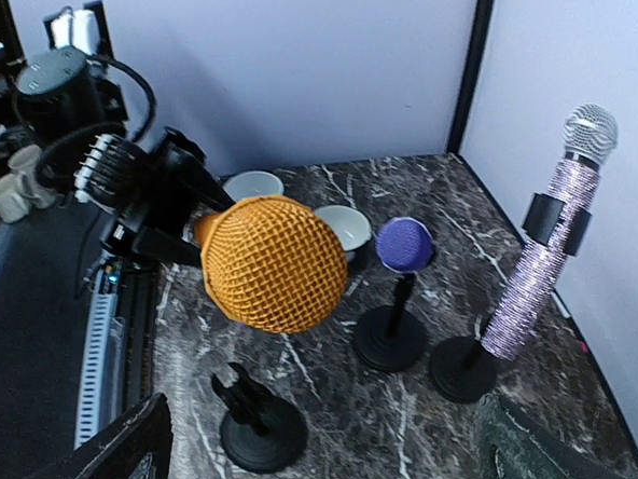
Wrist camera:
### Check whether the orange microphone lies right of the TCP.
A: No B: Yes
A

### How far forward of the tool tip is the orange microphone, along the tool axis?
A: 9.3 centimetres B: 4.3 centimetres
B

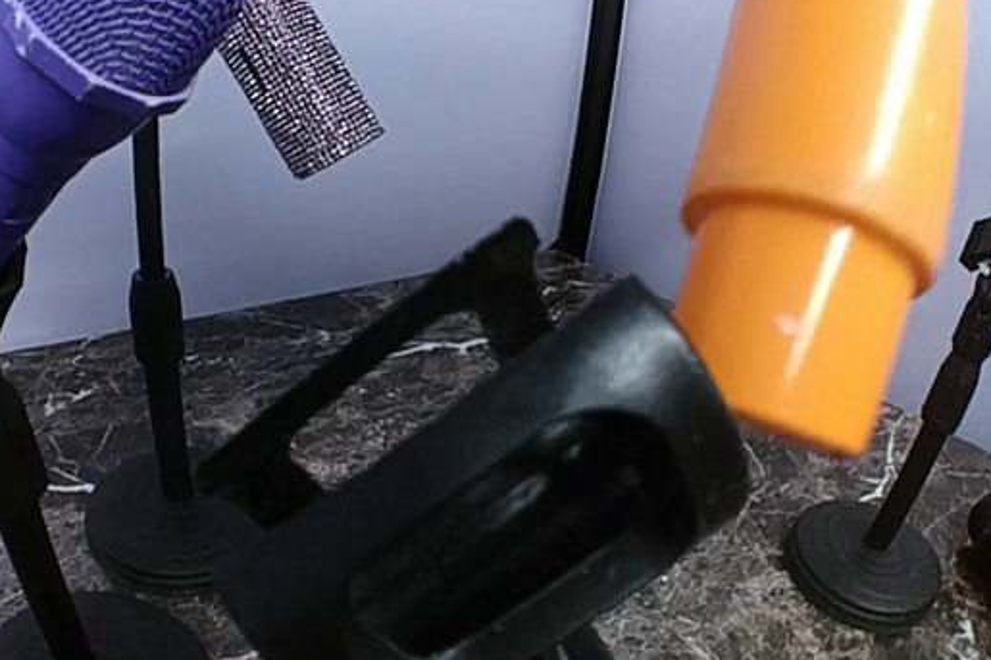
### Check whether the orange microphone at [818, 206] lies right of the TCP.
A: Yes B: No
A

